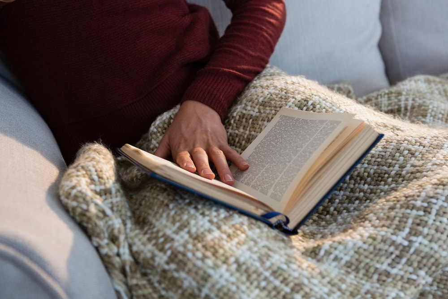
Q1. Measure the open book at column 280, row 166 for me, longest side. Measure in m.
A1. About 0.292 meters, I think.

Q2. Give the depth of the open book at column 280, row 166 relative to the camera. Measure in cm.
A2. About 83.6 centimeters.

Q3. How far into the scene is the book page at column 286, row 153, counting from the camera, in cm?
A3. Close to 84.6 centimeters.

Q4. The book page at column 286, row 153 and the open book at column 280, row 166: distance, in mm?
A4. Somewhere around 22 millimeters.

